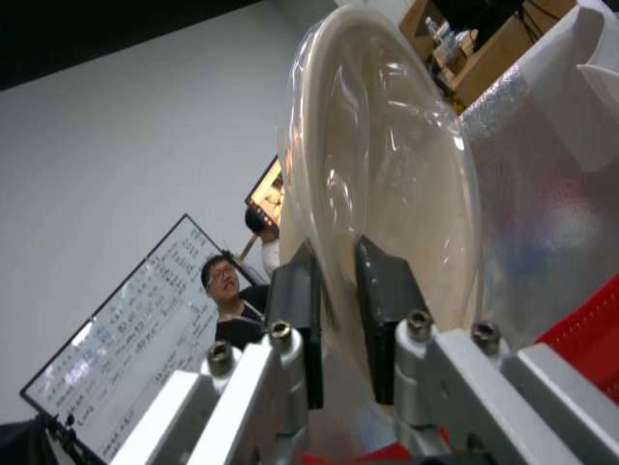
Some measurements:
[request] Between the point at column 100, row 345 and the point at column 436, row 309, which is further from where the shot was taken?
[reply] the point at column 100, row 345
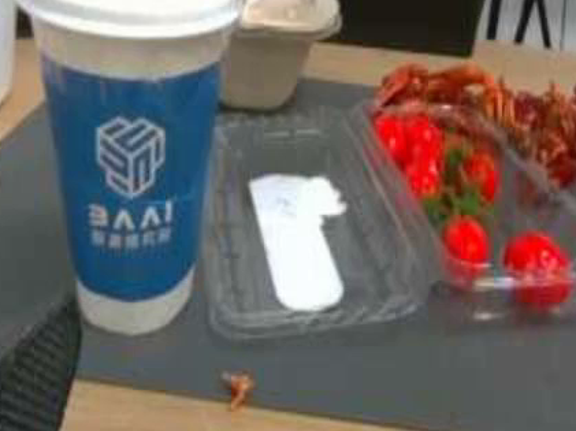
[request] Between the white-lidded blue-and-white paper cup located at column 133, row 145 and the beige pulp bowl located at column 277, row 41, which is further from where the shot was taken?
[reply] the beige pulp bowl
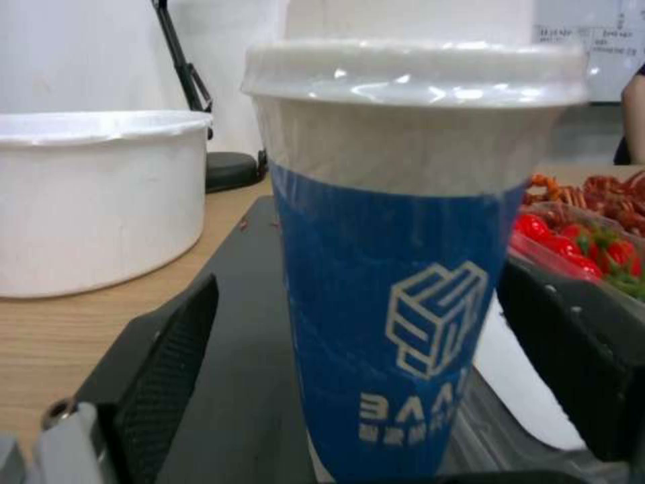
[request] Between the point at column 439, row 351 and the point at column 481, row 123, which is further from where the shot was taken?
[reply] the point at column 439, row 351
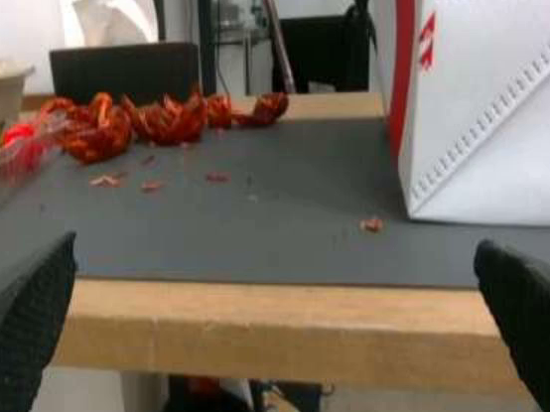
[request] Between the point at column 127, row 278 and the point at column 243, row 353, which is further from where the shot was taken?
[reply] the point at column 127, row 278
